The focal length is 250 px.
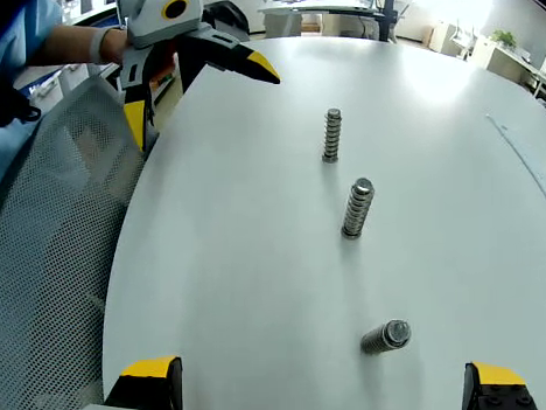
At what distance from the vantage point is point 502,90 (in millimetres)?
444

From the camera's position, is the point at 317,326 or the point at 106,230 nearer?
the point at 317,326

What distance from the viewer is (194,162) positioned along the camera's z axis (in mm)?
275

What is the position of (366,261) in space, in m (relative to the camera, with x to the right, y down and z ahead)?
(0.073, 0.043, 0.180)

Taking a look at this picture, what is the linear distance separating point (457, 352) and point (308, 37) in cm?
78.3

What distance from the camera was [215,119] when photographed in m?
0.330

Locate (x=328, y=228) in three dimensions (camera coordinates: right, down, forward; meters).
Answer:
(0.046, 0.019, 0.202)

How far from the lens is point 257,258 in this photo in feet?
0.630

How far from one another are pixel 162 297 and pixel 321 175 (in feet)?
0.599

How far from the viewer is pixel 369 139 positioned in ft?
0.893

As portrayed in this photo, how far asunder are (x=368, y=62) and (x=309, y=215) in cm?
44.3

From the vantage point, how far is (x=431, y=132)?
28.1 cm

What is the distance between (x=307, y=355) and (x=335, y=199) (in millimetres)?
137

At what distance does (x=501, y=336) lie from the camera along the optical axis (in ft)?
0.383

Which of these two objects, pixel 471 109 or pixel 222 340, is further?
pixel 471 109

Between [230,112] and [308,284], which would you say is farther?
[230,112]

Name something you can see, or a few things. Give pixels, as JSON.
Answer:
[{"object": "mesh chair", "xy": [37, 252]}]

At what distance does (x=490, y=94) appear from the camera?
406 millimetres
